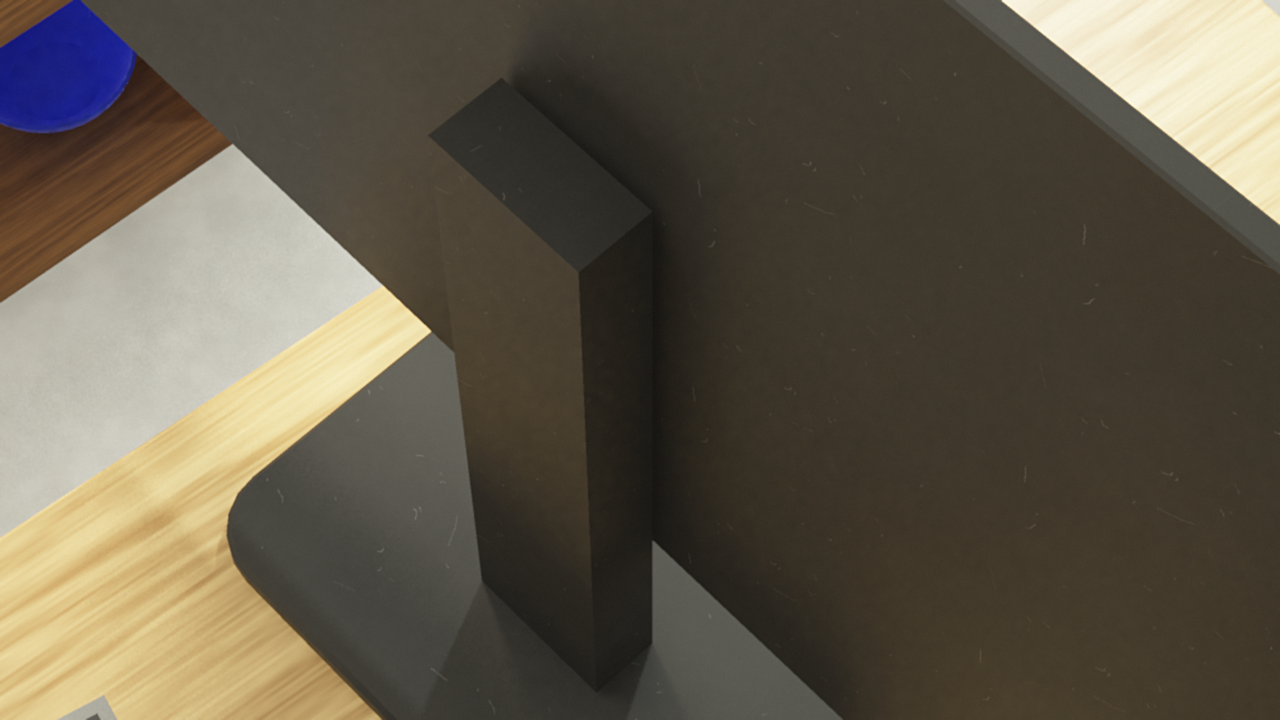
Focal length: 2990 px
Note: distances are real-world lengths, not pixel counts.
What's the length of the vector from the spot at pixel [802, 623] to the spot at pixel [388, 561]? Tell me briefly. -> About 7.4in.
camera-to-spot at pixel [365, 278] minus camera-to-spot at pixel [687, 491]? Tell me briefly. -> Roughly 47.1in farther from the camera.
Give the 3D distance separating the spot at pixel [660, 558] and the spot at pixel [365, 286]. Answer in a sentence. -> It's about 42.7in.
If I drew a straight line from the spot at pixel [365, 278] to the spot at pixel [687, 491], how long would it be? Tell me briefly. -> Straight line: 47.9in.
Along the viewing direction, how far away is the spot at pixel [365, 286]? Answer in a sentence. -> The camera is 80.7in from the spot at pixel [365, 286].
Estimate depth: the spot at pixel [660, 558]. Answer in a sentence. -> It's roughly 38.9in from the lens.
